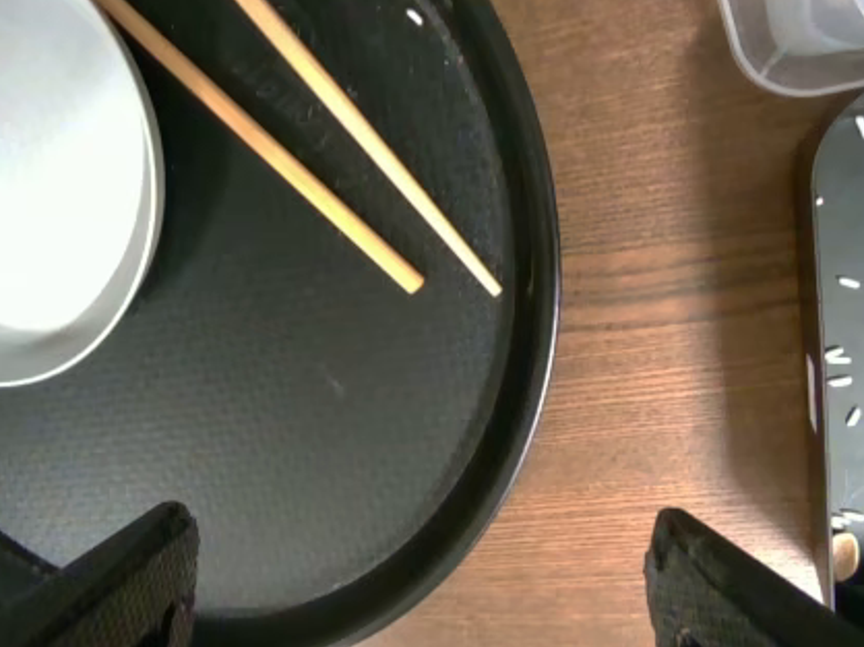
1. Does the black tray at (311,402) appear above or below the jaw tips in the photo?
above
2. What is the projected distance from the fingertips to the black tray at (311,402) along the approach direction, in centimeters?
15.7 cm
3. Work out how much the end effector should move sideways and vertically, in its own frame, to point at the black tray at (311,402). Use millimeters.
44 mm left, then 81 mm down
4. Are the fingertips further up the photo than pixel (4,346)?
no
